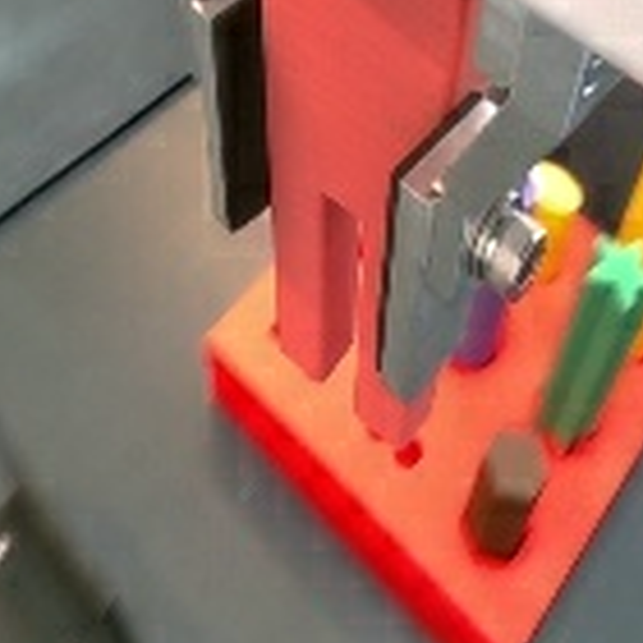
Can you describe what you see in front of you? A red base with holes sits on a grey surface, holding several colourful pegs. Metal gripper jaws are on either side of a tall red piece with a slot at its lower end, which is positioned over the base.
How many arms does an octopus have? Eight arms.
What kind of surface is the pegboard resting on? It is resting on a plain, smooth grey surface.
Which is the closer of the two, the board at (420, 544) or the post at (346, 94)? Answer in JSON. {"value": "post"}
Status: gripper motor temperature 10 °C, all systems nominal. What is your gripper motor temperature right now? 10 °C
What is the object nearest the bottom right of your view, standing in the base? A short brown peg.
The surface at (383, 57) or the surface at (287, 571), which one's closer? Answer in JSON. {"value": "surface at (383, 57)"}
